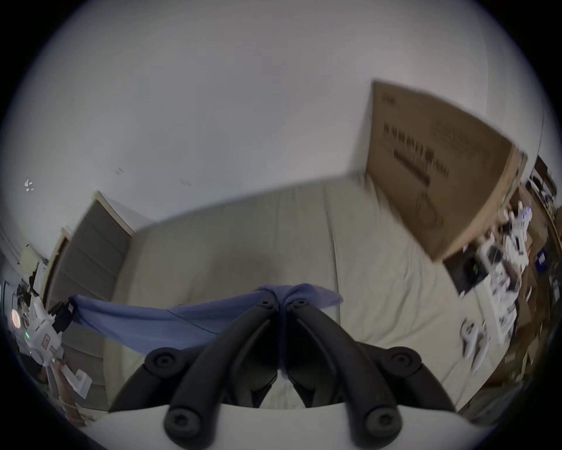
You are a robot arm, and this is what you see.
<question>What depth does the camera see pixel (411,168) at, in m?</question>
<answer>I'd say 0.469 meters.</answer>
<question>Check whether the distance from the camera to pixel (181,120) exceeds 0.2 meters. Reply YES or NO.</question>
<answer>YES</answer>
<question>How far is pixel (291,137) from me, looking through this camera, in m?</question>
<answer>It's roughly 0.639 meters from the lens.</answer>
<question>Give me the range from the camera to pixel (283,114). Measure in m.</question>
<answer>Roughly 0.557 meters from the viewpoint.</answer>
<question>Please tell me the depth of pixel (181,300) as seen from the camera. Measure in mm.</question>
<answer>Depth: 482 millimeters.</answer>
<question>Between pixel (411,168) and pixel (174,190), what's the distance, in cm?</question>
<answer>Estimated: 105.5 centimeters.</answer>
